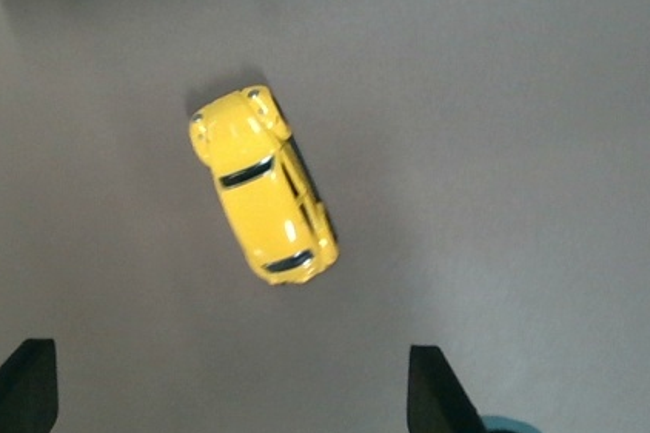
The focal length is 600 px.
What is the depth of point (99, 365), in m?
0.364
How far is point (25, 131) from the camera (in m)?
0.333
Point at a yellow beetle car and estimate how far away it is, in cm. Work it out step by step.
Location: (241, 133)
Edges: (223, 98), (308, 279)
Size in the image = √((308 - 223)² + (279 - 98)²) = 200 px
Physical size ≈ 10.4 cm
Depth = focal length × physical size / size in the image = 600 × 10.4 / 200 = 31.2 cm
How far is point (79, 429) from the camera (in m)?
0.377
